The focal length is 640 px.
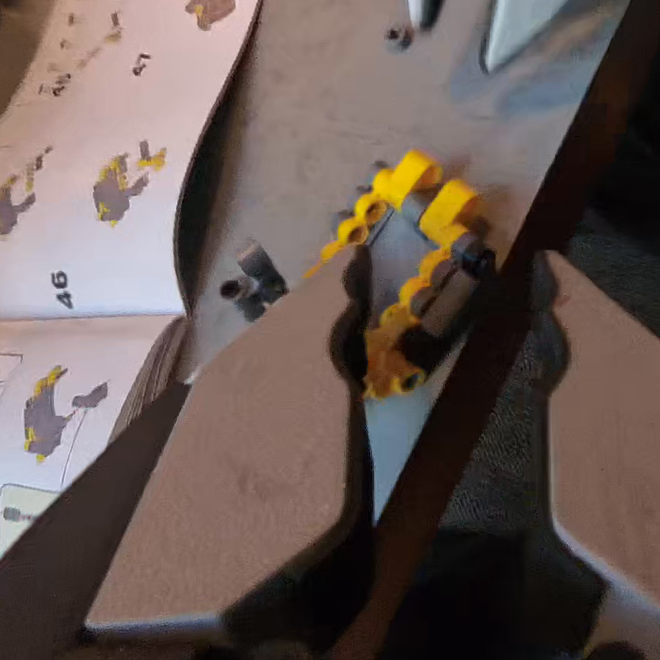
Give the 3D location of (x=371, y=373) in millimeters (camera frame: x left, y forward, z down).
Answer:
(-11, 148, 10)

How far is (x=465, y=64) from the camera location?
17.5cm

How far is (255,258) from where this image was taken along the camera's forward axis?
17.8cm

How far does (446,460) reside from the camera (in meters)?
0.16

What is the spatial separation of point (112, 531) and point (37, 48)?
0.977ft

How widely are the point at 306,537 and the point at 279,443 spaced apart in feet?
0.05

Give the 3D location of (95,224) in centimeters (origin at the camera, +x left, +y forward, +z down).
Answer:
(7.2, 22.2, -3.4)

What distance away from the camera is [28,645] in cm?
6.9

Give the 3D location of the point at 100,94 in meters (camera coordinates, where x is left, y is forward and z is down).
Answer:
(0.084, 0.263, -0.090)

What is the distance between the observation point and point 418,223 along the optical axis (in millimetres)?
156

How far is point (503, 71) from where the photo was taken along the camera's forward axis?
166 millimetres

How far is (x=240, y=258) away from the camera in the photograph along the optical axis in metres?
0.18

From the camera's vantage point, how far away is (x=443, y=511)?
167 millimetres

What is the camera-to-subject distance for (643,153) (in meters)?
0.36
